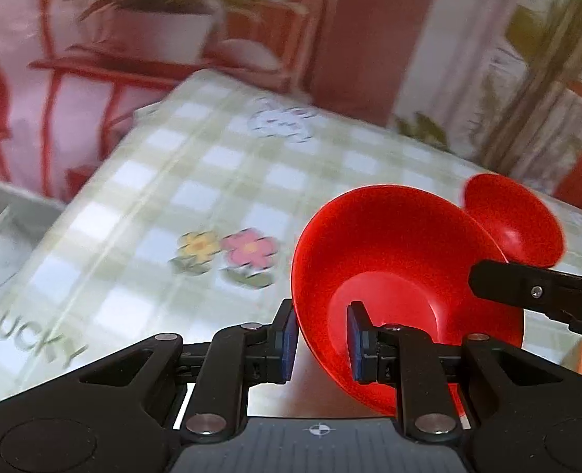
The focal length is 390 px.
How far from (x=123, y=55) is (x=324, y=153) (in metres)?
0.338

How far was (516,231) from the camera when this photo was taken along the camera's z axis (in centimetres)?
35.1

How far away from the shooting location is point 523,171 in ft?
1.611

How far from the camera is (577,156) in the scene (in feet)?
1.413

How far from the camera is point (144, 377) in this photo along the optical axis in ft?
0.242

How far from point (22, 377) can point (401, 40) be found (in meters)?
0.500

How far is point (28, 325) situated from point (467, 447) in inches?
10.69

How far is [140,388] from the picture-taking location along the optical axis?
0.070m

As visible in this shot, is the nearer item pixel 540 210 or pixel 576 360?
pixel 576 360

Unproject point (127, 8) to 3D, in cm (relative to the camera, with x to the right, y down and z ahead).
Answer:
(-22.4, -29.6, 41.2)

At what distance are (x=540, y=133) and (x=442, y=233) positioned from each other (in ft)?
1.251

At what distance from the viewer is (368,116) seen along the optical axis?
0.512m

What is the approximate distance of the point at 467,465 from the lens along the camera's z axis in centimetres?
4.9

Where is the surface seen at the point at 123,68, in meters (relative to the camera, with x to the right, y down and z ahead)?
(-0.255, -0.245, 0.497)

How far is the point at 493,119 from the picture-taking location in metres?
0.450

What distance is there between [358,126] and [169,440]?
45.2cm

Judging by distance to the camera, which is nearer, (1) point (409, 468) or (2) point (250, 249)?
(1) point (409, 468)

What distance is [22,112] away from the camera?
0.516 metres

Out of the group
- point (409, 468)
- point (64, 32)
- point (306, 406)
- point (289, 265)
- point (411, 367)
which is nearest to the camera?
point (409, 468)

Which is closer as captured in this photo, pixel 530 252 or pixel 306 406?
pixel 306 406

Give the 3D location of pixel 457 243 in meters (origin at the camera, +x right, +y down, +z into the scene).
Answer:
(0.088, 0.004, 0.191)

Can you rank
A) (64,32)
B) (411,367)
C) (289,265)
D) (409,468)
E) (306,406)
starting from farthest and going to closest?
(64,32), (289,265), (306,406), (411,367), (409,468)

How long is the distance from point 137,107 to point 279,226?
358 mm
